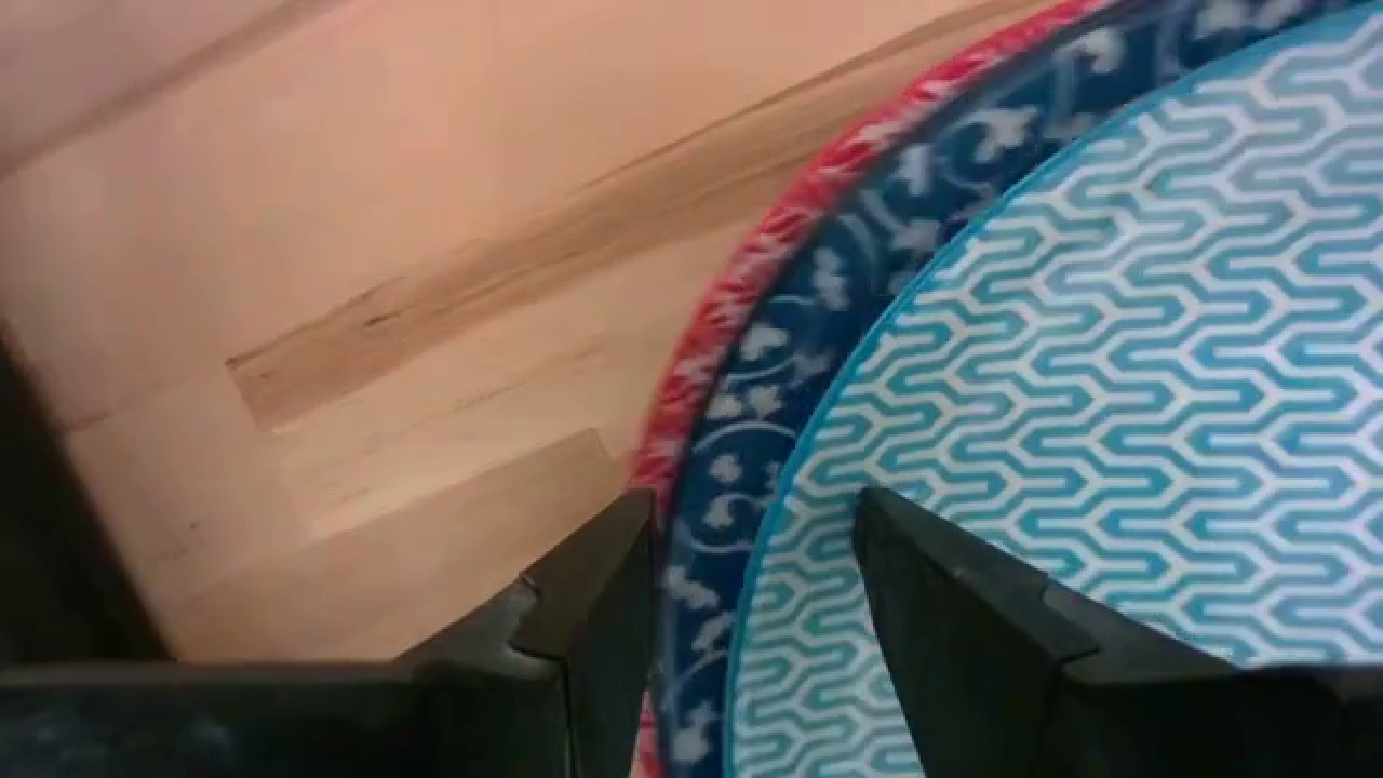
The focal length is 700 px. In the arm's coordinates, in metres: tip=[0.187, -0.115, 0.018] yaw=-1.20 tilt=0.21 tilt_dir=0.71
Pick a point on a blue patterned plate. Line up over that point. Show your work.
Blue patterned plate: pixel (1107, 390)
Going straight down, the gripper lands at: (760, 468)
Gap right in the picture ≈ 0.055 m
Gap up in the picture ≈ 0.019 m
Picture right, in the arm's axes = (cos(yaw), sin(yaw)) = (cos(-1.20), sin(-1.20)) = (0.362, -0.932)
Picture up, in the arm's axes = (-sin(yaw), cos(yaw)) = (0.932, 0.362)
Move = gap right × picture right + gap up × picture up = 0.055 × (0.362, -0.932) + 0.019 × (0.932, 0.362) = (0.038, -0.044) m
Target = tip + move = (0.187, -0.115) + (0.038, -0.044) = (0.225, -0.159) m
Distance to move = √(0.038² + (-0.044)²) = 0.058 m
Lined up before the move (within 0.02 m)? 0.058 ≥ 0.02, so no
